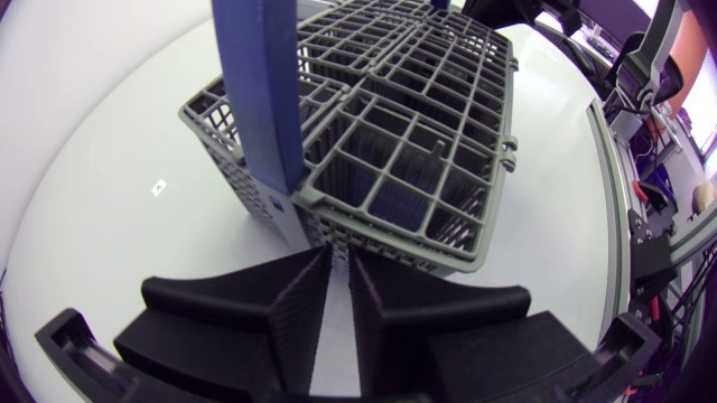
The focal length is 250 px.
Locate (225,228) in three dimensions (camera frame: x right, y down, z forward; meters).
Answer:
(-0.104, 0.039, 0.197)

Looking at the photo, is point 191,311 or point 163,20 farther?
point 163,20

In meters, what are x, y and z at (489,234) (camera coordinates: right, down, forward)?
(0.052, 0.019, 0.082)

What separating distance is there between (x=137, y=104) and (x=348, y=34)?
1.247 feet

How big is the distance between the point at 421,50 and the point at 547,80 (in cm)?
45.1

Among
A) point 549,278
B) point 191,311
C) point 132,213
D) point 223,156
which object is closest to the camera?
point 191,311

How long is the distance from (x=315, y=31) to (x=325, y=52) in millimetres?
29

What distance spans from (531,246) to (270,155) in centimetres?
24.0

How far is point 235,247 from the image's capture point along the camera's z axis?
0.619 feet

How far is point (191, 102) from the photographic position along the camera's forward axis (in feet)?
0.374

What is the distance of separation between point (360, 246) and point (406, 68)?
0.101 meters

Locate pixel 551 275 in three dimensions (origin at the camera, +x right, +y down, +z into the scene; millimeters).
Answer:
(196, 90, 174)

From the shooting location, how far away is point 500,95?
0.397 ft

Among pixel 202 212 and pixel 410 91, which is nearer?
pixel 410 91

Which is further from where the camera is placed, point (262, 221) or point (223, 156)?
point (262, 221)

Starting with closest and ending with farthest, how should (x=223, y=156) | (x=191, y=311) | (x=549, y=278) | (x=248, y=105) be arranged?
(x=191, y=311) → (x=248, y=105) → (x=223, y=156) → (x=549, y=278)

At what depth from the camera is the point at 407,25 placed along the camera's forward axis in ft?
0.494

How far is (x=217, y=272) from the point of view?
0.577 feet

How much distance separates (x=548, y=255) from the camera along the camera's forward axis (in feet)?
0.607

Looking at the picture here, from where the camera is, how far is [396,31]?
0.142 metres

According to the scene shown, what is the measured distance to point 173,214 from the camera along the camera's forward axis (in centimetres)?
20.1

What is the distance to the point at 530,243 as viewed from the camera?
19.3 centimetres

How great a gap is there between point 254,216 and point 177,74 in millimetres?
329
